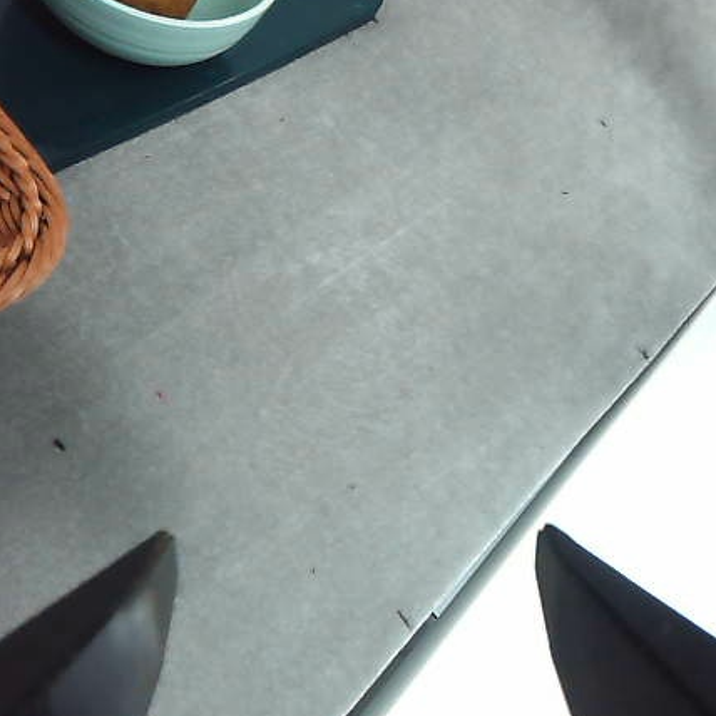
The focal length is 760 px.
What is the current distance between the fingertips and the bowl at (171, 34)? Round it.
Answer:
0.27m
